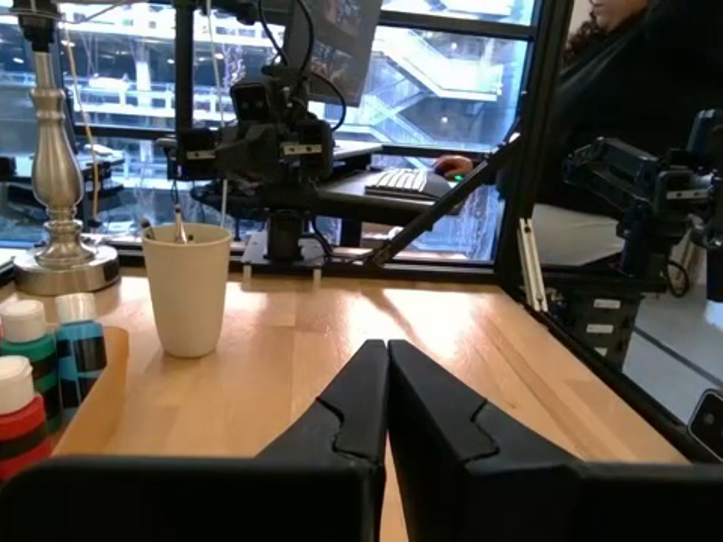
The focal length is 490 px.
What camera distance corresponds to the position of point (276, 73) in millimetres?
603

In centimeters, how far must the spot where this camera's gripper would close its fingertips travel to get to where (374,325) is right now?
49.8

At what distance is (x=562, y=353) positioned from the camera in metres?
0.58

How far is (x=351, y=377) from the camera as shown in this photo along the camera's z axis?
0.08m

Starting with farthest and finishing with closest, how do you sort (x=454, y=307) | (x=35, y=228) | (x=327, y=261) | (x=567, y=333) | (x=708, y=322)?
(x=708, y=322) > (x=35, y=228) > (x=327, y=261) > (x=454, y=307) > (x=567, y=333)

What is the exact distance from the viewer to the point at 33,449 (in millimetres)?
263

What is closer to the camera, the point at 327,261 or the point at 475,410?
the point at 475,410

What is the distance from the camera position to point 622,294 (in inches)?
32.61

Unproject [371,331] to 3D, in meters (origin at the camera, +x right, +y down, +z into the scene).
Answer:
(0.011, 0.073, 0.586)

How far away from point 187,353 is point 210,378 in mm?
47

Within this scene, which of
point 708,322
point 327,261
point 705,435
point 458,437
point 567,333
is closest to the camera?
point 458,437

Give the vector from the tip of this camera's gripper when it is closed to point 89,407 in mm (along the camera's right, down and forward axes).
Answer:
(-174, 65, 183)

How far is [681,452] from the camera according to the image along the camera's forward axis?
1.396 feet

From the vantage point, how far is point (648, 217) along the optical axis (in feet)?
2.69

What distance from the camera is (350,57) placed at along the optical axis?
144.9cm

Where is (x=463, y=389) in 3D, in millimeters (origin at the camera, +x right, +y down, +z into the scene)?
(17, 19, 81)

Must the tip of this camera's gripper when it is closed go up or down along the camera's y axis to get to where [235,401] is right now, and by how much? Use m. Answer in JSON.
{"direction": "down", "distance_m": 0.095}

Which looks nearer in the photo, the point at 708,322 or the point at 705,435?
the point at 705,435

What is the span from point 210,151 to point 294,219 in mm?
191

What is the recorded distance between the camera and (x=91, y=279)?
61.4 centimetres

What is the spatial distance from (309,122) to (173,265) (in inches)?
9.60

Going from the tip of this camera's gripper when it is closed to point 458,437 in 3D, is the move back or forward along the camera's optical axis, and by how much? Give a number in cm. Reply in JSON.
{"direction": "back", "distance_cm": 4.6}

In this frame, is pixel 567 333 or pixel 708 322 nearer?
pixel 567 333

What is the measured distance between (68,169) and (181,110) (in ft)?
2.35

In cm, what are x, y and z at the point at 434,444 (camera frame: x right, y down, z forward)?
(1.0, 2.4, 6.8)

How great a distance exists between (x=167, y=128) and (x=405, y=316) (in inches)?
122.26

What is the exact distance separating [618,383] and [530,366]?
8.8 centimetres
